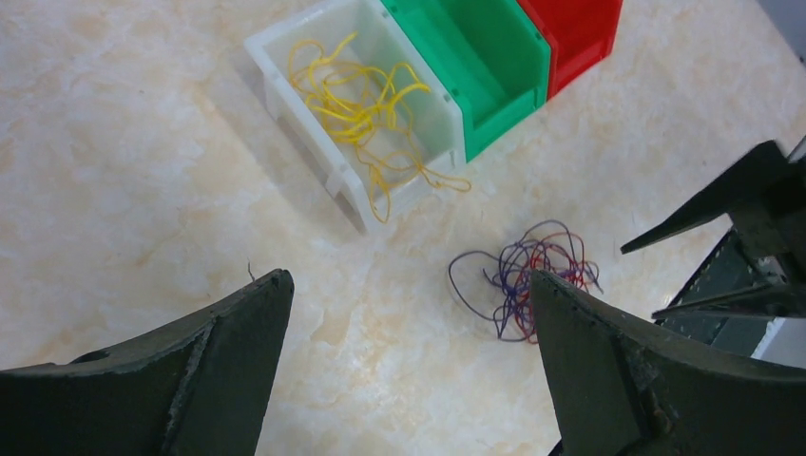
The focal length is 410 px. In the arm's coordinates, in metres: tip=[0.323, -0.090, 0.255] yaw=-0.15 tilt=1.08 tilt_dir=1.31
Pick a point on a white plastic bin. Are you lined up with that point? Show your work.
White plastic bin: pixel (336, 18)
Where the gripper would land if lowered vertically: (354, 298)
Error right in the picture ≈ -0.028 m
Error up in the picture ≈ 0.235 m
Picture right, in the arm's axes = (cos(yaw), sin(yaw)) = (cos(-0.15), sin(-0.15)) = (0.989, -0.149)
Picture up, in the arm's axes = (-sin(yaw), cos(yaw)) = (0.149, 0.989)
Move = error right · picture right + error up · picture up = -0.028 · (0.989, -0.149) + 0.235 · (0.149, 0.989) = (0.007, 0.237) m
Goal = tip + move = (0.323, -0.090) + (0.007, 0.237) = (0.330, 0.147) m
Distance to move = √(0.007² + 0.237²) = 0.237 m
Lined up (within 0.02 m)? 0.237 ≥ 0.02, so no
